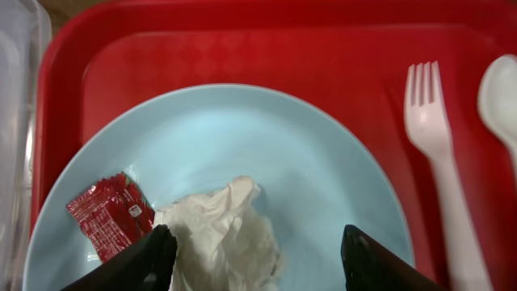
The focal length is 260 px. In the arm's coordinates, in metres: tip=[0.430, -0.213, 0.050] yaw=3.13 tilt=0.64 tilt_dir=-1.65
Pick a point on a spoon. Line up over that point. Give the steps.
Spoon: at (498, 90)
Where the gripper would land: (254, 228)
Offset right in the picture ≈ 0.151 m
Offset up in the picture ≈ 0.081 m
Picture right, in the arm's axes = (cos(yaw), sin(yaw)) = (cos(3.13), sin(3.13)) = (-1.000, 0.012)
Picture up, in the arm's axes = (-sin(yaw), cos(yaw)) = (-0.012, -1.000)
Move = offset right × picture right + offset up × picture up = 0.151 × (-1.000, 0.012) + 0.081 × (-0.012, -1.000) = (-0.152, -0.079) m
Goal = tip + move = (0.430, -0.213) + (-0.152, -0.079) = (0.278, -0.292) m
Length of the move = √((-0.152)² + (-0.079)²) = 0.171 m
Lined up before the move (within 0.02 m)? 0.171 ≥ 0.02, so no
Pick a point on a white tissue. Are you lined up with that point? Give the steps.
White tissue: at (230, 257)
Where the gripper would land: (254, 228)
Offset right in the picture ≈ -0.011 m
Offset up in the picture ≈ -0.010 m
Picture right, in the arm's axes = (cos(yaw), sin(yaw)) = (cos(3.13), sin(3.13)) = (-1.000, 0.012)
Picture up, in the arm's axes = (-sin(yaw), cos(yaw)) = (-0.012, -1.000)
Move = offset right × picture right + offset up × picture up = -0.011 × (-1.000, 0.012) + (-0.010) × (-0.012, -1.000) = (0.011, 0.010) m
Goal = tip + move = (0.430, -0.213) + (0.011, 0.010) = (0.441, -0.203) m
Length of the move = √(0.011² + 0.010²) = 0.015 m
Lined up (within 0.02 m)? 0.015 < 0.02, so yes
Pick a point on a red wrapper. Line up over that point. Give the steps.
Red wrapper: at (111, 211)
Where the gripper would land: (254, 228)
Offset right in the picture ≈ -0.073 m
Offset up in the picture ≈ 0.007 m
Picture right, in the arm's axes = (cos(yaw), sin(yaw)) = (cos(3.13), sin(3.13)) = (-1.000, 0.012)
Picture up, in the arm's axes = (-sin(yaw), cos(yaw)) = (-0.012, -1.000)
Move = offset right × picture right + offset up × picture up = -0.073 × (-1.000, 0.012) + 0.007 × (-0.012, -1.000) = (0.073, -0.008) m
Goal = tip + move = (0.430, -0.213) + (0.073, -0.008) = (0.503, -0.221) m
Length of the move = √(0.073² + (-0.008)²) = 0.073 m
Lined up before the move (within 0.02 m)? 0.073 ≥ 0.02, so no
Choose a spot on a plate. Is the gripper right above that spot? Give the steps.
Plate: at (212, 132)
Where the gripper would land: (254, 228)
Offset right in the picture ≈ -0.025 m
Offset up in the picture ≈ 0.051 m
Picture right, in the arm's axes = (cos(yaw), sin(yaw)) = (cos(3.13), sin(3.13)) = (-1.000, 0.012)
Picture up, in the arm's axes = (-sin(yaw), cos(yaw)) = (-0.012, -1.000)
Move = offset right × picture right + offset up × picture up = -0.025 × (-1.000, 0.012) + 0.051 × (-0.012, -1.000) = (0.024, -0.051) m
Goal = tip + move = (0.430, -0.213) + (0.024, -0.051) = (0.454, -0.264) m
Length of the move = √(0.024² + (-0.051)²) = 0.056 m
Lined up (within 0.02 m)? 0.056 ≥ 0.02, so no
